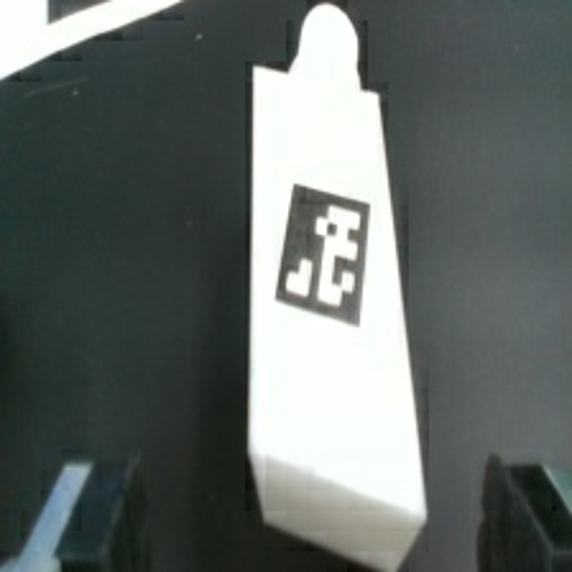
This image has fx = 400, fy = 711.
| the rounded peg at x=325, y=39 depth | 13.1 cm |
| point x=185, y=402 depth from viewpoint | 12.1 cm |
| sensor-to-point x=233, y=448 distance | 11.6 cm |
